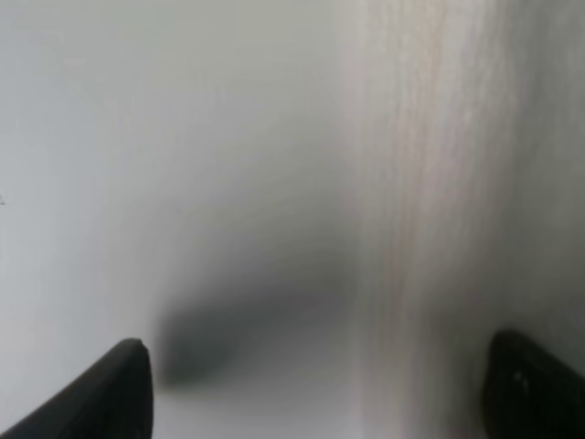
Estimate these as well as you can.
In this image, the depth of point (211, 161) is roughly 12 cm.
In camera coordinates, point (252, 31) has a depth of 11 cm.
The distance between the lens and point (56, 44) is 11 cm.
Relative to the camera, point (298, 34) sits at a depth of 11 cm.
